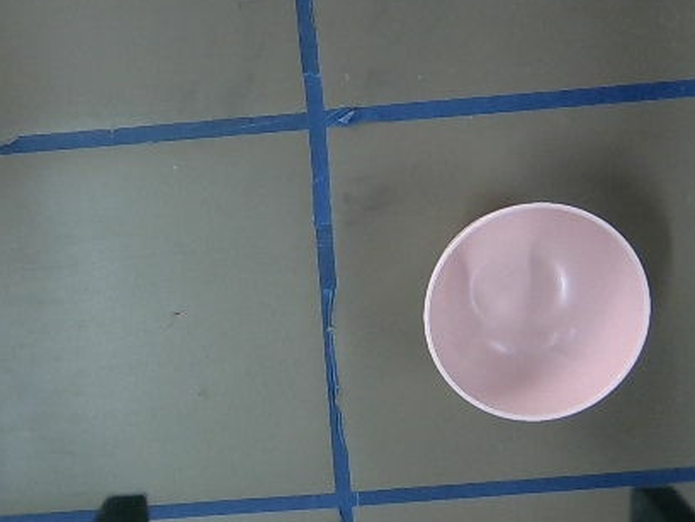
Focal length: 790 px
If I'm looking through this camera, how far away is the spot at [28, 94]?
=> 17.4 inches
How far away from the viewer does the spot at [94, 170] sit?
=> 17.9 inches
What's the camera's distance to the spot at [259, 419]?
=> 19.3 inches
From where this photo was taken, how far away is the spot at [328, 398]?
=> 19.2 inches
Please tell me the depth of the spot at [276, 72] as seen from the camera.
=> 17.5 inches
